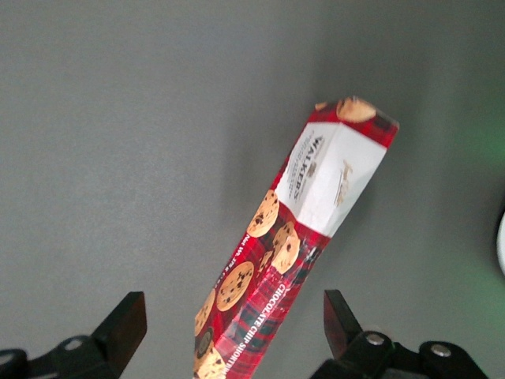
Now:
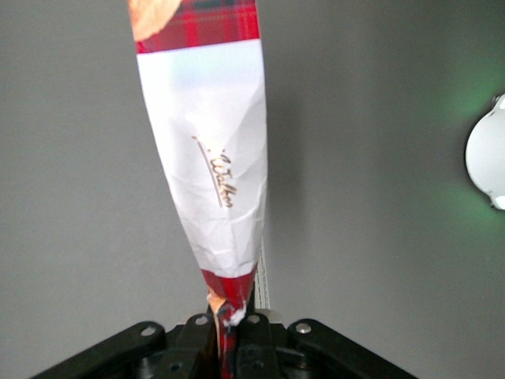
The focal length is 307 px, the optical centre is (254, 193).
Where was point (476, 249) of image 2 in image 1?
[487, 365]
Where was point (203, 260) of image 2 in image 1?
moved
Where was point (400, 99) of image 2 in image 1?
[413, 125]
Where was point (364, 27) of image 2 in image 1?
out of view
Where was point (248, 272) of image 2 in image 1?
moved
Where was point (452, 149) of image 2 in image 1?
[481, 215]
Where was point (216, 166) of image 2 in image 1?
moved
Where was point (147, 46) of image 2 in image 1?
moved
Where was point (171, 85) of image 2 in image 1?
moved
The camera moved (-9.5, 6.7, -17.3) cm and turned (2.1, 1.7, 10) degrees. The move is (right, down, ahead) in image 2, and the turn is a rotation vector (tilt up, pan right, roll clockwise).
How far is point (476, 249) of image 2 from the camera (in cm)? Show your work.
Match in image 1: (487, 365)
Lens distortion: small
With the camera's turn undone = (487, 365) rotated by (-2.1, -1.7, -10) degrees = (504, 333)
Shift in y = 333 - 249 = 84 px
Pixels from centre = 333 - 193 = 140 px
Depth = (focal length * move down - pixels from centre * move ahead) / shift = (307 * 6.7 - 140 * (-17.3)) / 84 = (2056.9 - (-2422)) / 84 = 4478.9 / 84 = 53.3 cm
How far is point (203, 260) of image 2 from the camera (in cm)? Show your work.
Match in image 1: it moved, so can't triangulate
Depth by eye ~ 11.1 cm
